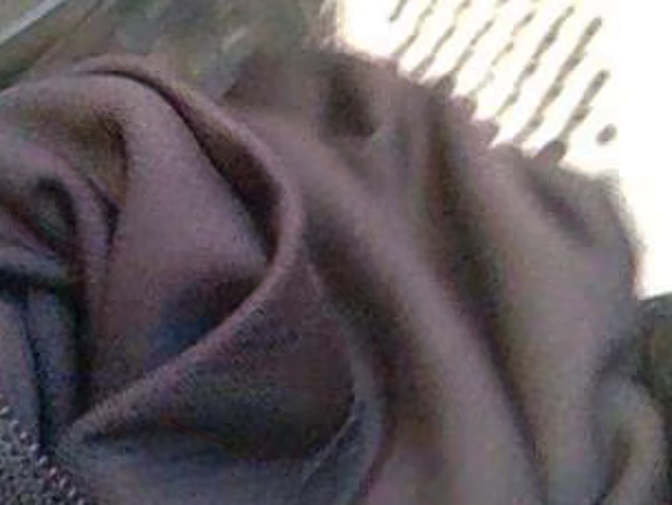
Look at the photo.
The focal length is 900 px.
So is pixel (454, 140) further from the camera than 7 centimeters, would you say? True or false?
True.
